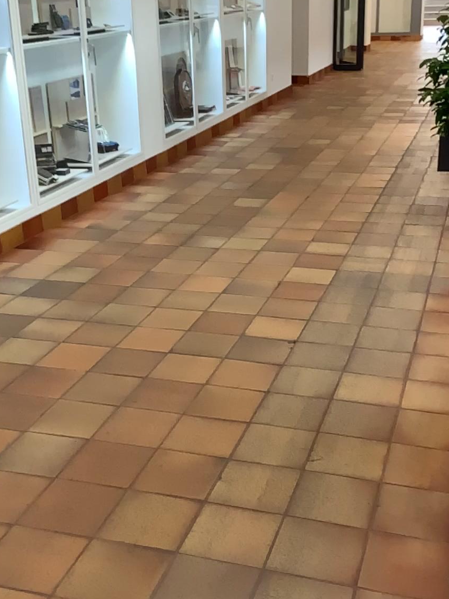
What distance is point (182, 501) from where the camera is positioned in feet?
8.35

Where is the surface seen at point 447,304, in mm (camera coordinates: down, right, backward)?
(24, 1052, -3949)

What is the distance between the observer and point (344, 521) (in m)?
2.43

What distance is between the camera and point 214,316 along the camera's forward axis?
390 cm

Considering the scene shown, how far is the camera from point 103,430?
116 inches

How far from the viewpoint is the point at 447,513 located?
246 cm

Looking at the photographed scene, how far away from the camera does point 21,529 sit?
2426 mm

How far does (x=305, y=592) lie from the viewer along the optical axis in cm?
216

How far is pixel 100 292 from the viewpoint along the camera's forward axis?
4232 mm

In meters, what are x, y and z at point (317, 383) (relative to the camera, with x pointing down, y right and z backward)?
(0.32, 0.36, -3.24)

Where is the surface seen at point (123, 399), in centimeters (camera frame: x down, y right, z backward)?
(37, -38, -316)

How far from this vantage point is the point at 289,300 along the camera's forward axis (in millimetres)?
4048
